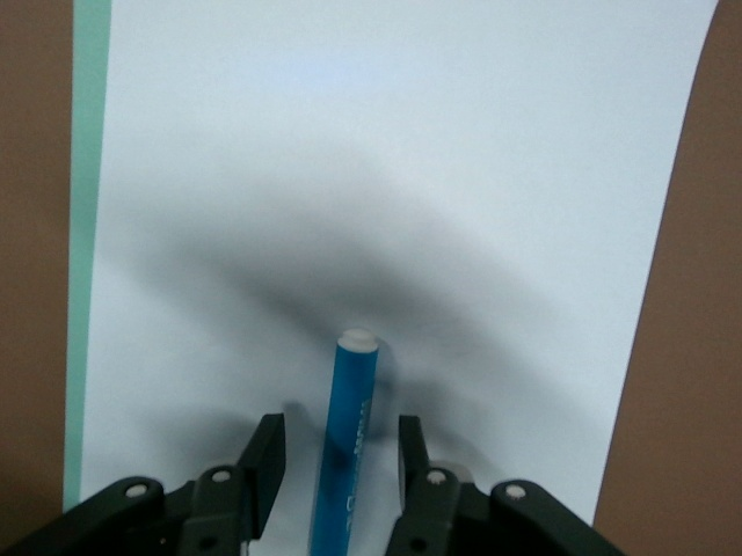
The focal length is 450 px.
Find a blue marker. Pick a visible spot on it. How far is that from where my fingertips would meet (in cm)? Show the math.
Where the fingertips would meet: pixel (344, 443), depth ≈ 16.4 cm
Blue marker: pixel (347, 429), depth ≈ 16.6 cm
Forward = object depth - fingertip depth = 16.6 - 16.4 = 0.2 cm
Right of the fingertips ≈ 0.1 cm
Down from the fingertips ≈ -0.4 cm
Total distance = √(forward² + right² + down²) = √(0.2² + 0.1² + (-0.4)²) = 0.5 cm
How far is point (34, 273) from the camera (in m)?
0.17
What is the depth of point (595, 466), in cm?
18.4
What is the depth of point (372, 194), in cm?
16.8
